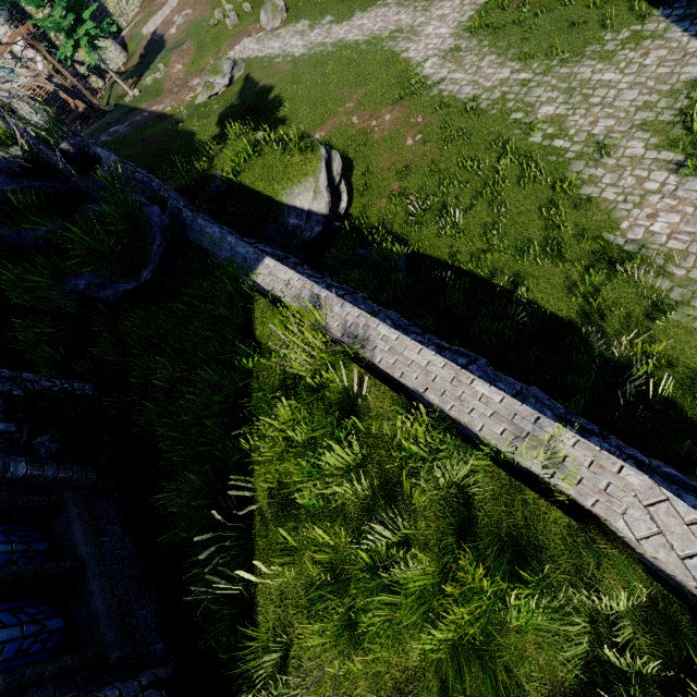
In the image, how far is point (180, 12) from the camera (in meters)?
38.8

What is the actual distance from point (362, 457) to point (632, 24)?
16.5 metres

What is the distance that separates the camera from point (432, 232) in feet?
37.3

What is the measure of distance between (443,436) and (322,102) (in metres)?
19.8

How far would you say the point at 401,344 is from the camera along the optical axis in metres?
4.55

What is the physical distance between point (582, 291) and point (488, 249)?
280 cm

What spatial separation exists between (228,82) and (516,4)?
18.5 m

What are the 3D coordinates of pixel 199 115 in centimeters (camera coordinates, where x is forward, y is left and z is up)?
(2284, 974, 1524)

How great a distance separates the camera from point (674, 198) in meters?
8.53

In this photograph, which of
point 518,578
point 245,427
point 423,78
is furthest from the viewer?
point 423,78

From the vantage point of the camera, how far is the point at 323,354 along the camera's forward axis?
187 inches

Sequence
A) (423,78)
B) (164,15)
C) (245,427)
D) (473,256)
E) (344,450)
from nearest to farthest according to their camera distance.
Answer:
(344,450) → (245,427) → (473,256) → (423,78) → (164,15)

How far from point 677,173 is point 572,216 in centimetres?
242

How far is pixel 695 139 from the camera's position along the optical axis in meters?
8.66

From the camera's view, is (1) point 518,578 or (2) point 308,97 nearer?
(1) point 518,578

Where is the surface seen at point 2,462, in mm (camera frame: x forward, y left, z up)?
(4379, 4345, -1430)

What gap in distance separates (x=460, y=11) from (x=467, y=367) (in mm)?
19232

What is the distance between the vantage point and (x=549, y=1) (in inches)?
531

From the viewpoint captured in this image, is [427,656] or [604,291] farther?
[604,291]

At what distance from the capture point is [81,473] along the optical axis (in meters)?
5.11

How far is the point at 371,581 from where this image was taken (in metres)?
3.29

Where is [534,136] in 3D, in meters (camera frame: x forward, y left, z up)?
(11.16, -5.95, 6.79)

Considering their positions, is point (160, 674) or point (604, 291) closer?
point (160, 674)
